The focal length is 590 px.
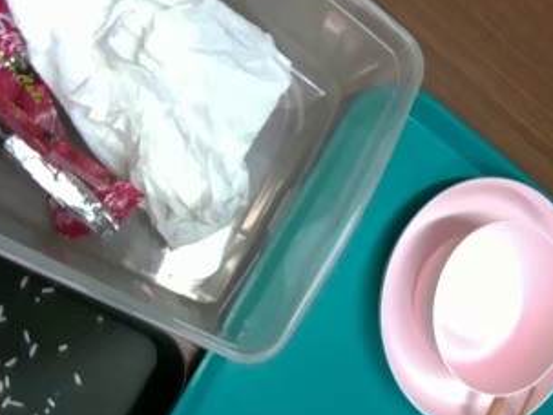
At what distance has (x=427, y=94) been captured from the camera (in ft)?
1.398

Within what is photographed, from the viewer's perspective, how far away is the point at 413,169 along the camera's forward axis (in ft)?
1.372

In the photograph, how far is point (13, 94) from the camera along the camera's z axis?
31.3 cm

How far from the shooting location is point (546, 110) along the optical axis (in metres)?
0.458

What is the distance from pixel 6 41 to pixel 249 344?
187 millimetres

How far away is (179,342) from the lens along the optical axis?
14.37 inches

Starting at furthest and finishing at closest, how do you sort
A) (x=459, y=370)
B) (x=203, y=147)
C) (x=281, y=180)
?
(x=459, y=370) > (x=281, y=180) > (x=203, y=147)

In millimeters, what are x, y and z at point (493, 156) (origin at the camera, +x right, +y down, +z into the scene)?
(160, -38, 424)

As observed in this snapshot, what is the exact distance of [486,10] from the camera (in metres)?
0.441

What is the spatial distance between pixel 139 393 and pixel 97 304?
0.192 feet

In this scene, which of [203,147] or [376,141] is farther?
[203,147]

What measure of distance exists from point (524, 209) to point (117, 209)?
0.931 ft

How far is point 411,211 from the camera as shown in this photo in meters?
0.417

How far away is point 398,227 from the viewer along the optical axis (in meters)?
0.414

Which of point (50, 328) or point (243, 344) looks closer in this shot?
point (243, 344)

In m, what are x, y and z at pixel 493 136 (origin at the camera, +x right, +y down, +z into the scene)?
(0.167, -0.055, 0.443)

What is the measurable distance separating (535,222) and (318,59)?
20.6cm

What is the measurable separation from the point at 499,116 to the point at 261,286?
233 mm

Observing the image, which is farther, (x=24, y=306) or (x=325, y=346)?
(x=325, y=346)

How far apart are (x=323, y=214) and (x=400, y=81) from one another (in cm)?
7.9

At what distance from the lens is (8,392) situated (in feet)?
1.114

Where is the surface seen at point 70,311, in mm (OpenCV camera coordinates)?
(-114, 59, 350)

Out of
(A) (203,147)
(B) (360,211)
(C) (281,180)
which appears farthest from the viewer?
(C) (281,180)
